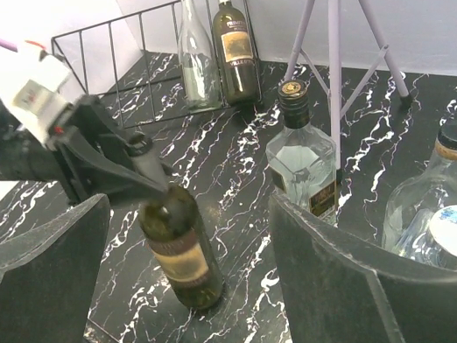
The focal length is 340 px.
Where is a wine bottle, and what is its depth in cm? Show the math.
Pixel: (172, 225)
Endpoints: (157, 259), (207, 238)
Size in pixels = √((207 - 157)² + (259 - 238)²) = 54 px
Actual size ≈ 6.6 cm
Distance from the camera = focal length · actual size / size in pixels = 340 · 6.6 / 54 = 41.6 cm
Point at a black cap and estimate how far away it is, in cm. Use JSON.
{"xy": [454, 135], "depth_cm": 28.1}
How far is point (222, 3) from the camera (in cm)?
75.4
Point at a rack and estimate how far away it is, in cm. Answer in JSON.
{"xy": [160, 87], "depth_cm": 94.6}
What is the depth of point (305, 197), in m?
0.420
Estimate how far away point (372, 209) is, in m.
0.527
